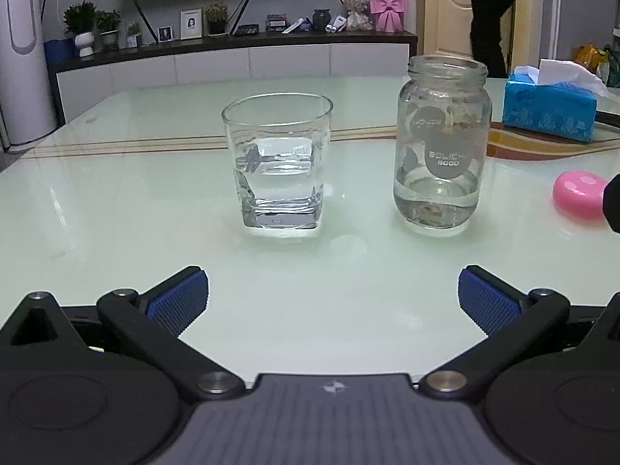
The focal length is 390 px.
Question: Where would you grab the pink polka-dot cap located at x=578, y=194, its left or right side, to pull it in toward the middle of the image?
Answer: left

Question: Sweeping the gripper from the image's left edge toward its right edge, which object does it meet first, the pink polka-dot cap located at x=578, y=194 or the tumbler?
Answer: the tumbler

